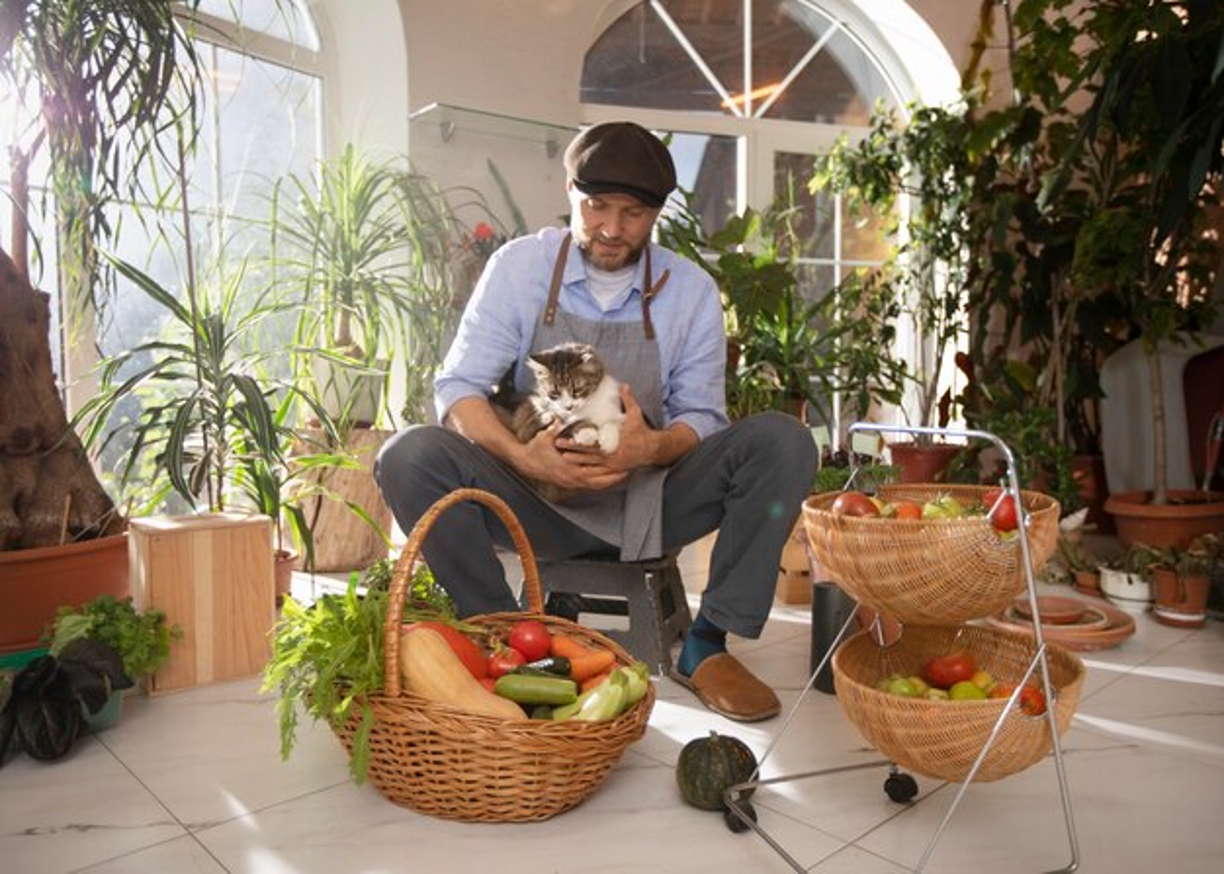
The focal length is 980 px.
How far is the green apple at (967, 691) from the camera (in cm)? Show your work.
Edges: (947, 693), (985, 690)
Physical size ~ 5.3 cm
Size in the image = sqrt((985 - 947)**2 + (693 - 690)**2) = 38 px
Depth = focal length * physical size / size in the image = 980 * 5.3 / 38 = 136.7 cm
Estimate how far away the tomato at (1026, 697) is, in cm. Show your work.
Edges: (989, 698), (1045, 697)
Physical size ~ 7.2 cm
Size in the image = sqrt((1045 - 989)**2 + (698 - 697)**2) = 56 px
Depth = focal length * physical size / size in the image = 980 * 7.2 / 56 = 126.0 cm
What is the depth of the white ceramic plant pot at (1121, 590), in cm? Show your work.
Edges: (1100, 588), (1150, 588)
Physical size ~ 14.0 cm
Size in the image = 1150 - 1100 = 50 px
Depth = focal length * physical size / size in the image = 980 * 14.0 / 50 = 274.4 cm
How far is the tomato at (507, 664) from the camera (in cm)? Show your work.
Edges: (489, 674), (524, 657)
Physical size ~ 6.3 cm
Size in the image = sqrt((524 - 489)**2 + (674 - 657)**2) = 39 px
Depth = focal length * physical size / size in the image = 980 * 6.3 / 39 = 158.3 cm
